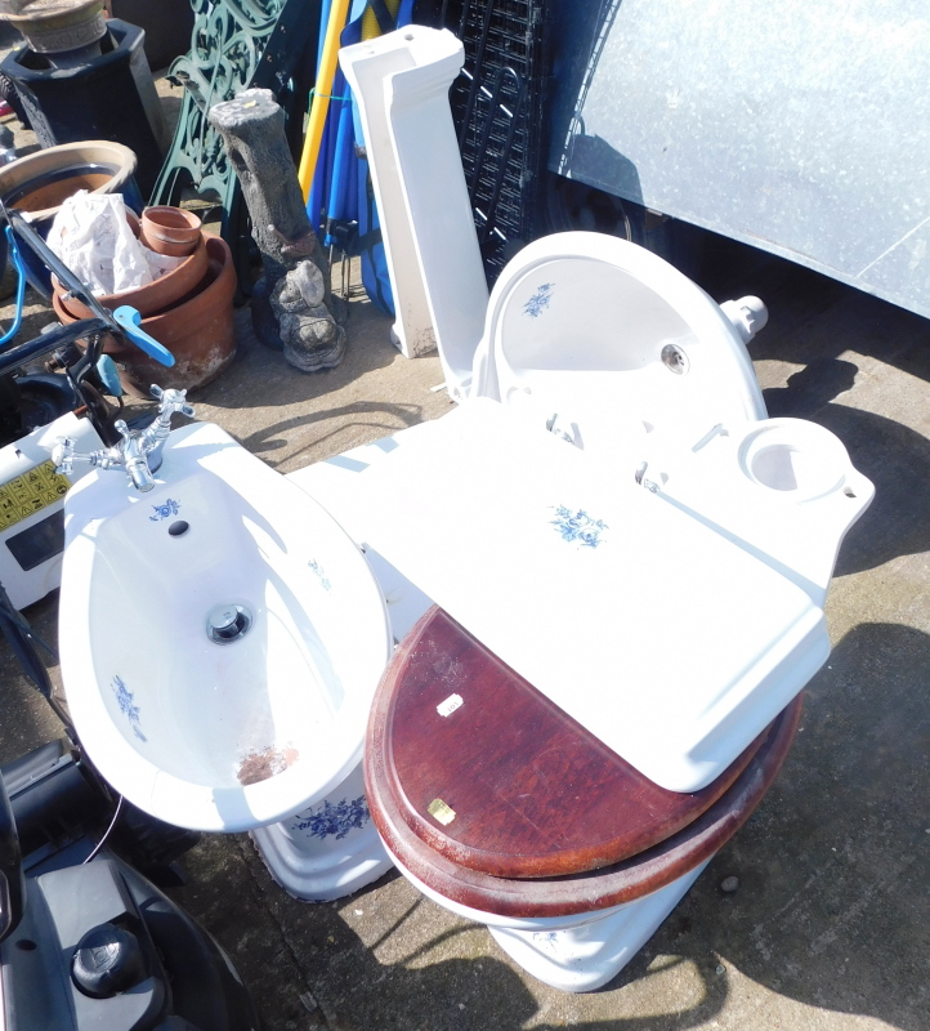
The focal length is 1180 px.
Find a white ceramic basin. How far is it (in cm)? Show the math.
Location: (195, 683)
Edge pixels: (171, 436), (264, 822)
Span in pixels = √((264 − 171)² + (822 − 436)²) = 397 px
Physical span ≈ 46.5 cm
Depth = focal length × physical span / span in pixels = 1180 × 46.5 / 397 = 138.2 cm
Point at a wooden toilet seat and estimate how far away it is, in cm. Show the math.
Location: (532, 789)
Edge pixels: (370, 739), (718, 847)
Span in pixels = √((718 − 370)² + (847 − 739)²) = 364 px
Physical span ≈ 36.0 cm
Depth = focal length × physical span / span in pixels = 1180 × 36.0 / 364 = 116.7 cm
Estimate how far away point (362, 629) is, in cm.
128.0
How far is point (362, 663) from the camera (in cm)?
126.7
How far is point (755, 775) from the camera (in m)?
1.18
